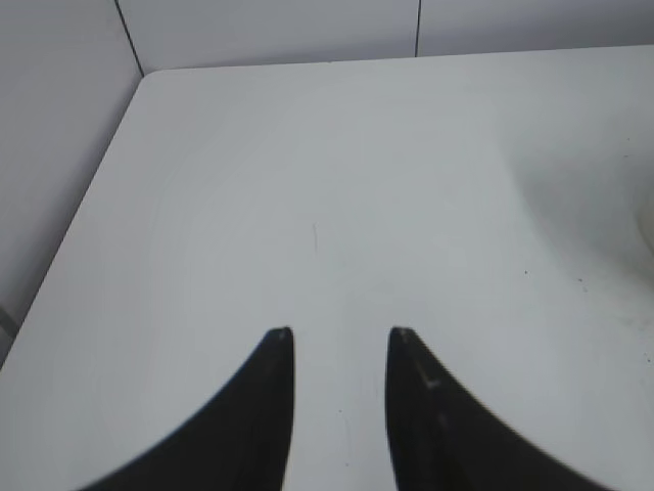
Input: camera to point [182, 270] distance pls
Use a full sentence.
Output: The camera is separated from point [182, 270] by 46.8 cm.
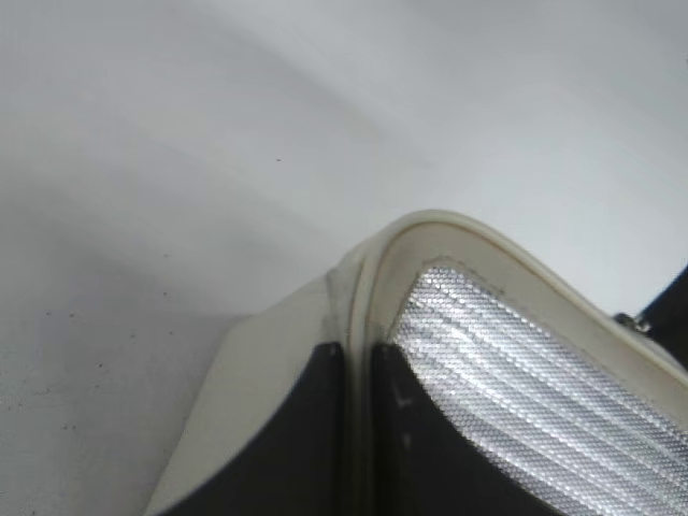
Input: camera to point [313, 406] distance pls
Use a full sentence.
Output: The camera is separated from point [313, 406] by 8.8 cm.
